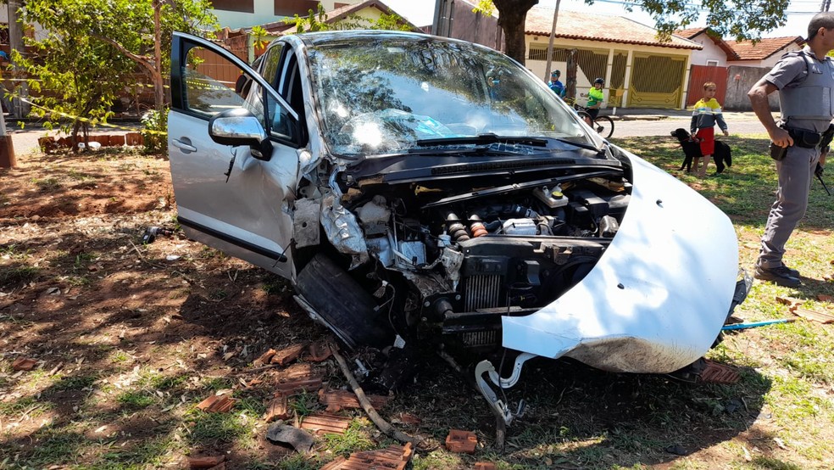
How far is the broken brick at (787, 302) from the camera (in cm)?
460.2
